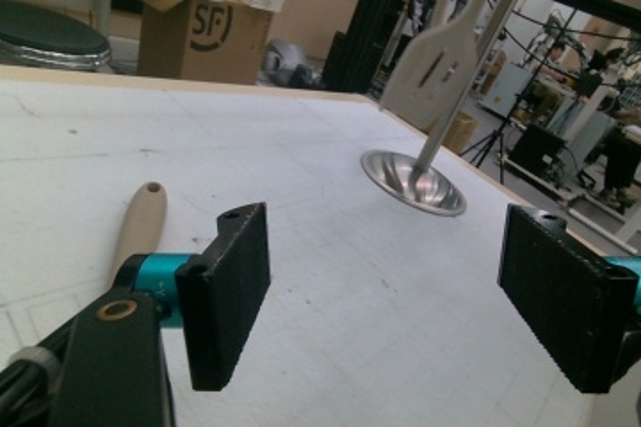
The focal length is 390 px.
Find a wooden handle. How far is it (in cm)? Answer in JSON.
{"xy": [143, 219], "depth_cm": 23.9}
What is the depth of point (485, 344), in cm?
29.2
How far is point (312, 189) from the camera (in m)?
0.386
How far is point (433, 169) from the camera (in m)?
0.536
